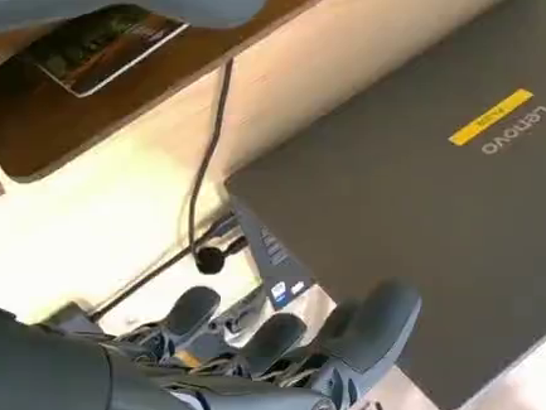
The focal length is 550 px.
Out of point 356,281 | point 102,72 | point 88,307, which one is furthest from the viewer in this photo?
point 88,307

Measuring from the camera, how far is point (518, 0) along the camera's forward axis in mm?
491

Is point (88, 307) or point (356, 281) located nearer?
point (356, 281)

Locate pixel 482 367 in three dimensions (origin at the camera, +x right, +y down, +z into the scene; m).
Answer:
(0.108, 0.084, 0.273)

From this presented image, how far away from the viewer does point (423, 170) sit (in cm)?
38.2

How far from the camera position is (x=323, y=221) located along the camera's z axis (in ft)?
1.251

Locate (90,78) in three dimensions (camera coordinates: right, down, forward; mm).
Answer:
(-49, -34, 148)

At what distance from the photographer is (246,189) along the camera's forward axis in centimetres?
43.4

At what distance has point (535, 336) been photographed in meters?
0.276

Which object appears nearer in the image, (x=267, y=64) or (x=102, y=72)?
(x=102, y=72)

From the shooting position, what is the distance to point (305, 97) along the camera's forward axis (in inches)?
17.53

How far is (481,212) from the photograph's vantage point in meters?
0.342

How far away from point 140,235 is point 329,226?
161 mm

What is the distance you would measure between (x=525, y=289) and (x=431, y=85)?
207 millimetres

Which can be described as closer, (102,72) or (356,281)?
(102,72)

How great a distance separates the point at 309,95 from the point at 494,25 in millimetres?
177

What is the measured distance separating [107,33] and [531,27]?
408 mm

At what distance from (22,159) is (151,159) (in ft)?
0.726

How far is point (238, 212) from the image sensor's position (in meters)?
0.477

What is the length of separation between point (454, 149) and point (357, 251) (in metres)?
0.107

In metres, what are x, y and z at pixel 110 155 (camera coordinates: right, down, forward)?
(-0.108, -0.032, 0.369)

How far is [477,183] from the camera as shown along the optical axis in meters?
0.359

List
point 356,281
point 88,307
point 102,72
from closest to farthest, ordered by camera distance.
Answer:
point 102,72
point 356,281
point 88,307
